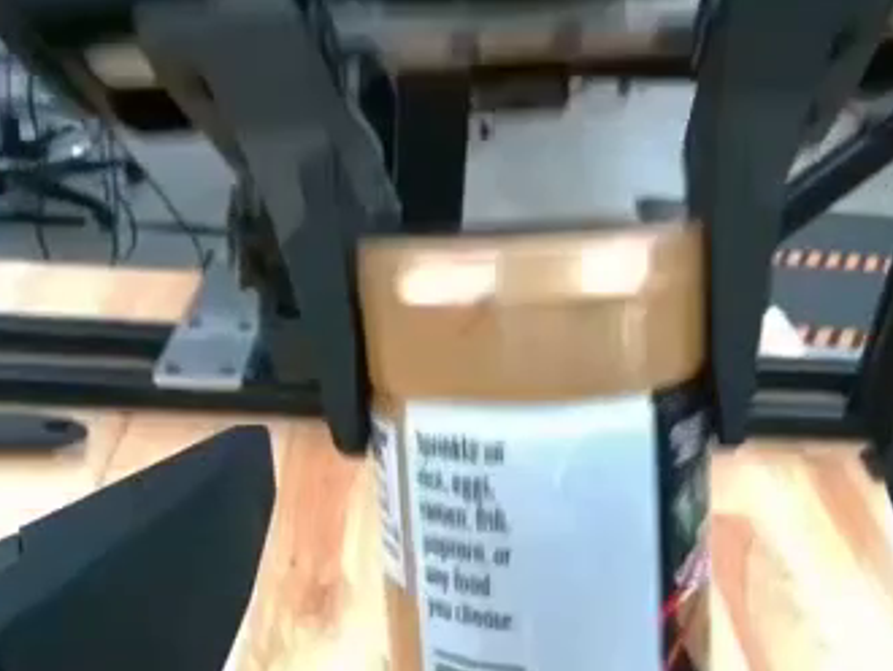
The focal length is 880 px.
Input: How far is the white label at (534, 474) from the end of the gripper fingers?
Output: The straight-line distance between the gripper tips and the white label at (534, 474) is 0.023 m.
